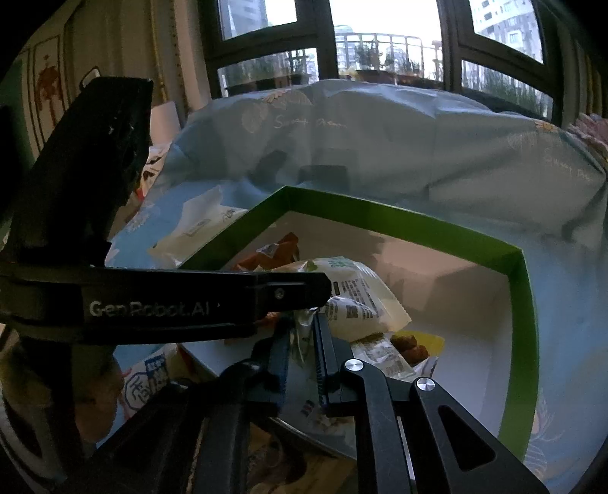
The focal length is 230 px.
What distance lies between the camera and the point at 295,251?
0.21 m

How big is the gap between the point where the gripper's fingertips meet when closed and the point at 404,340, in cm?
7.9

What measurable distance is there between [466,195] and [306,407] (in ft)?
1.30

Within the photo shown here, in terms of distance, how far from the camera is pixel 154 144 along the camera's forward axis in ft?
2.85

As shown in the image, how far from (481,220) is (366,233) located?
0.23m

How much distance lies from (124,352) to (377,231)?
30.4cm

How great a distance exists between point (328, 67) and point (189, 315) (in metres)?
1.19

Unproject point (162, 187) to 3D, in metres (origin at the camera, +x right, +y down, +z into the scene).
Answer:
(-0.384, -0.197, 0.539)

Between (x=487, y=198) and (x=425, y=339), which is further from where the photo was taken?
(x=487, y=198)

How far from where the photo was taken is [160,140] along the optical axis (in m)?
0.86

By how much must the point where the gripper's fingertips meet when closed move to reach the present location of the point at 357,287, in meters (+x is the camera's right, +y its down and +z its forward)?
(0.033, -0.019, 0.013)

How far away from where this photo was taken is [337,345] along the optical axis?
0.305 ft

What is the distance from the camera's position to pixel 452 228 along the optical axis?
181 mm

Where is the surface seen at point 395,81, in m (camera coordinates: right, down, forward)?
(0.448, -0.859, 0.823)

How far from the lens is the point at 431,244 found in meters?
0.20

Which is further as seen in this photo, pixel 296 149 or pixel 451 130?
pixel 296 149

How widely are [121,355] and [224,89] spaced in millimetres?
1389

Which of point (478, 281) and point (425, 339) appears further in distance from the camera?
point (478, 281)

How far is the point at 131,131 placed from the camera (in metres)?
0.08

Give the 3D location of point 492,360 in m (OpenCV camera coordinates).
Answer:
(0.166, 0.088, 0.140)

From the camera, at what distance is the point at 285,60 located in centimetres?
86.0

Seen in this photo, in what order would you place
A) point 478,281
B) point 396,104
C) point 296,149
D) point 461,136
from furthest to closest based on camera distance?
point 296,149, point 396,104, point 461,136, point 478,281

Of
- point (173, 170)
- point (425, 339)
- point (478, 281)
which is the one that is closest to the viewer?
point (425, 339)

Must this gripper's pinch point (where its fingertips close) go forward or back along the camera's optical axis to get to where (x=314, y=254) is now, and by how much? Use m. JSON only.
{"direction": "forward", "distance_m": 0.114}

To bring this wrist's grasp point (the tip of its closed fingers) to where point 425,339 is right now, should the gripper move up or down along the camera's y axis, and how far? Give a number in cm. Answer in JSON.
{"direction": "down", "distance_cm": 2.0}

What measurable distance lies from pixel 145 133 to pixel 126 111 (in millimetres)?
41

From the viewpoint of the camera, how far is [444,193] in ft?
1.09
